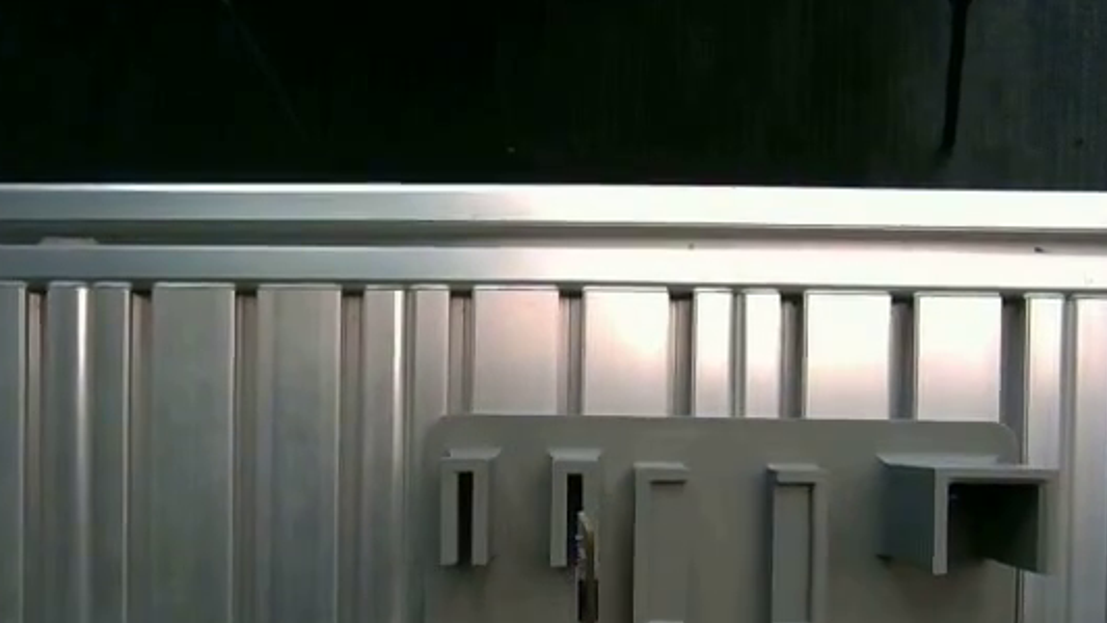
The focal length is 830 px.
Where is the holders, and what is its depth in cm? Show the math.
Location: (661, 551)
Opposite edges: (634, 551), (688, 551)
Apparent span = 688 - 634 = 54 px
Real span ≈ 1.9 cm
Distance from the camera = focal length * real span / apparent span = 830 * 1.9 / 54 = 29.2 cm
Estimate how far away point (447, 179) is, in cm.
113.2
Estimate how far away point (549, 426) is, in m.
0.291
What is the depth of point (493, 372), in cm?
29.7
